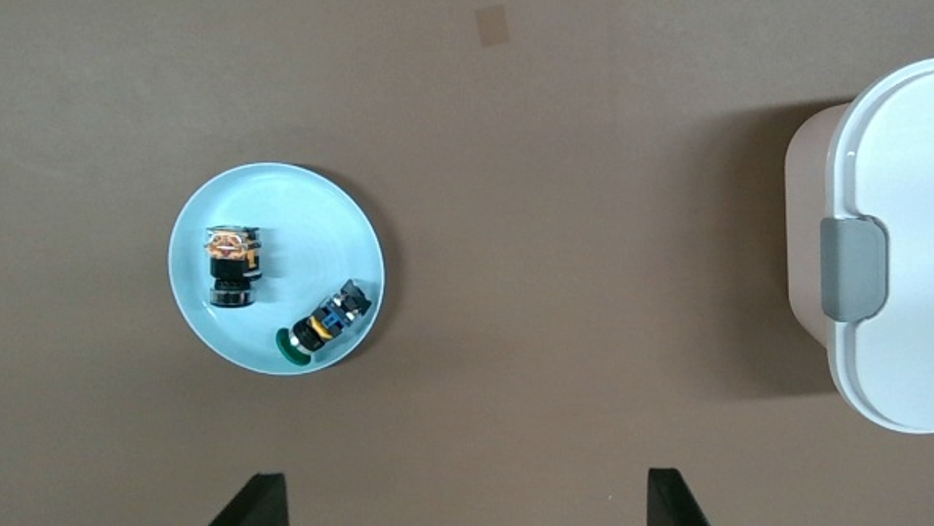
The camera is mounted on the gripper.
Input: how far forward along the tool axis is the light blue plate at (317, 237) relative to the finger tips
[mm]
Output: 368mm
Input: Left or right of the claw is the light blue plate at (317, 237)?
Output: left
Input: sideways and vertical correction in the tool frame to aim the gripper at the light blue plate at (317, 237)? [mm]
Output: left by 156mm; up by 43mm
